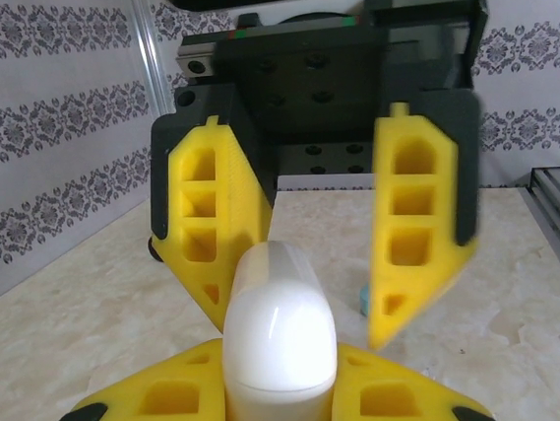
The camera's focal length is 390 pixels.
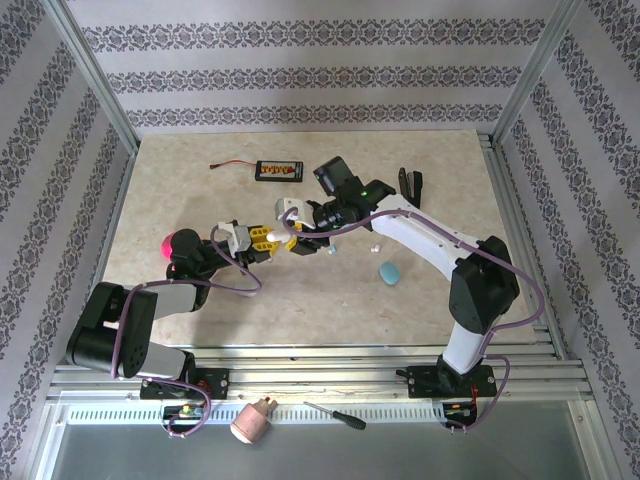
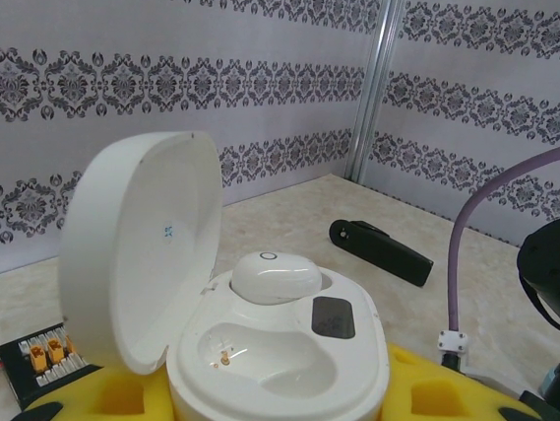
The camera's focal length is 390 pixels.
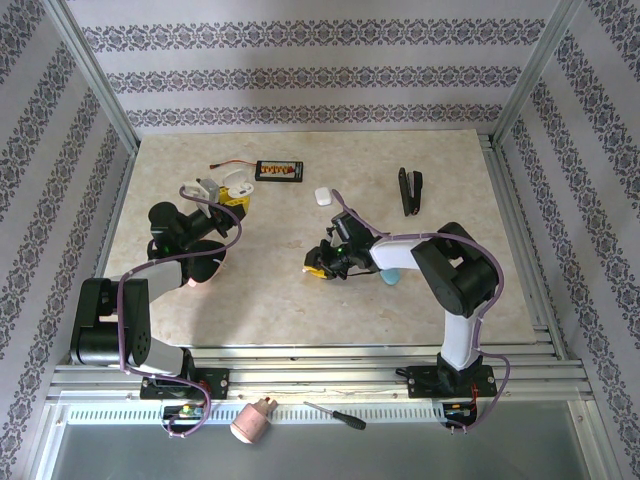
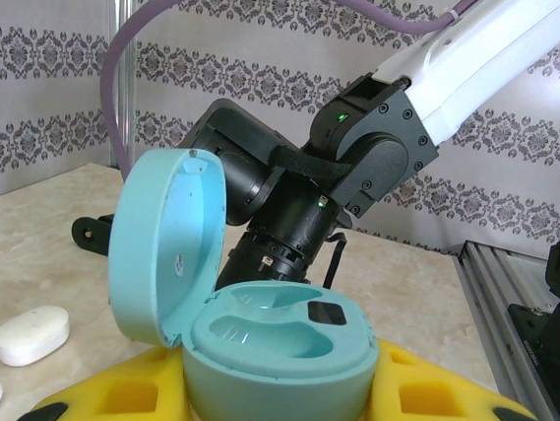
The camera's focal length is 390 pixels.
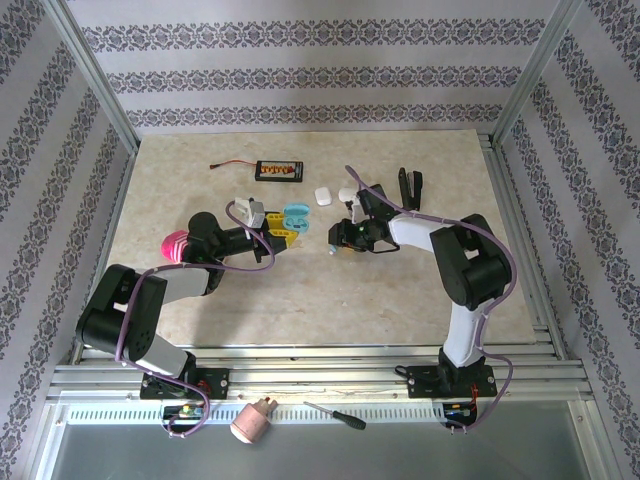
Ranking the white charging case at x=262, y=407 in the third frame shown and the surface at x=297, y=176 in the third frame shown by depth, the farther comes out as the surface at x=297, y=176 in the third frame shown.
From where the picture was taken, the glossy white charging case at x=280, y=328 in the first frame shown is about 64 mm away.
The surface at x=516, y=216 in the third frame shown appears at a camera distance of 754 mm.
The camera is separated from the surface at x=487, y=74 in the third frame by 732 mm.
